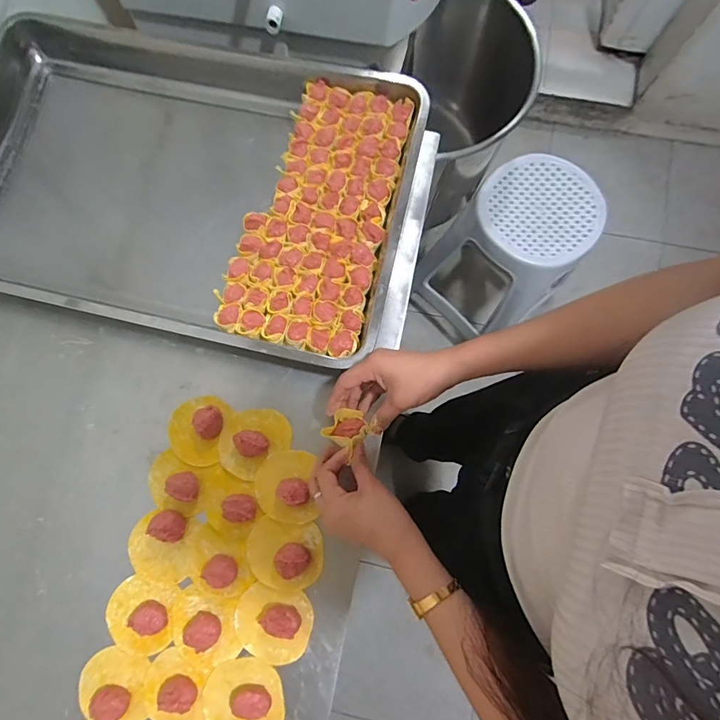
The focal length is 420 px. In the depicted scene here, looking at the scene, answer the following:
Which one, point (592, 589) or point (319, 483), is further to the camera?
point (319, 483)

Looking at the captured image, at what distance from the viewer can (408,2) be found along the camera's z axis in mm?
673

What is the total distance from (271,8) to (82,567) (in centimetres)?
82.9

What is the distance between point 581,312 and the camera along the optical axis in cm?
37.7

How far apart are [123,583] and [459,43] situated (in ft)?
4.135

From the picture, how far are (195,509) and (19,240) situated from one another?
0.437 m

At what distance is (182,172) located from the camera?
0.587 meters

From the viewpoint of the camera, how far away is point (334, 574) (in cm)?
44.7

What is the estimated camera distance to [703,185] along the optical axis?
1558mm

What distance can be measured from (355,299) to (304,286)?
64 millimetres

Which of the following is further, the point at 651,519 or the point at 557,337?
the point at 557,337

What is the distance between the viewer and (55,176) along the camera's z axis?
570 mm

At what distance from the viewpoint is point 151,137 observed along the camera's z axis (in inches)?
23.38

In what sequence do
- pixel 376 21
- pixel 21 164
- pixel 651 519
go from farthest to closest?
pixel 376 21
pixel 21 164
pixel 651 519

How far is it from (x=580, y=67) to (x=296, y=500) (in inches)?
70.10

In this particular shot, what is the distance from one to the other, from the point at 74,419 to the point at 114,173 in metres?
0.352

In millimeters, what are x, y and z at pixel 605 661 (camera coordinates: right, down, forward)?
(96, 121, 168)

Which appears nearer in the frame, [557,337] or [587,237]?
[557,337]

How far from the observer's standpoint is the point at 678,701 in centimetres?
15.0

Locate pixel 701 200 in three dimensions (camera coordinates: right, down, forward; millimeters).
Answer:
(1098, -509, 1543)

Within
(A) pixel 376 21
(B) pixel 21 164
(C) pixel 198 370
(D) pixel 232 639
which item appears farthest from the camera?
(A) pixel 376 21

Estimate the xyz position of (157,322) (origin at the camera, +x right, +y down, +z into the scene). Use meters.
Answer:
(-0.235, -0.042, 0.464)

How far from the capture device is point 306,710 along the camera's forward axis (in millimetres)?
405
